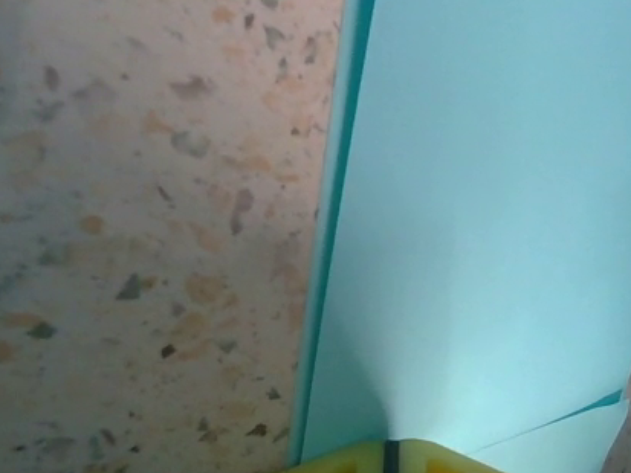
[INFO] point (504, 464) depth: 12 cm.
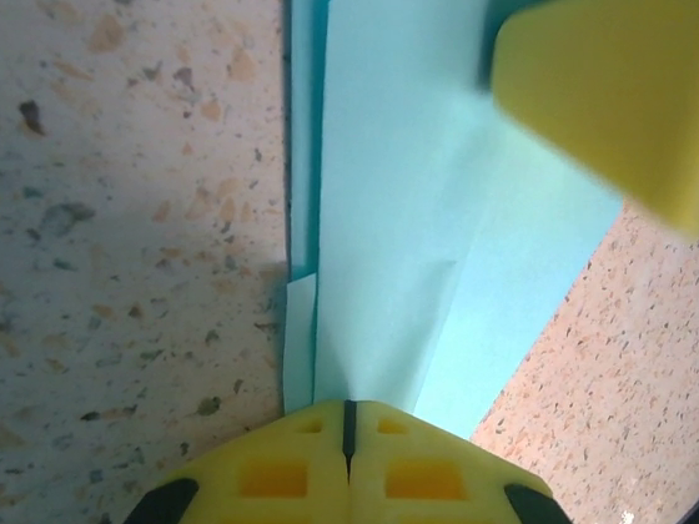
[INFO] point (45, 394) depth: 6 cm.
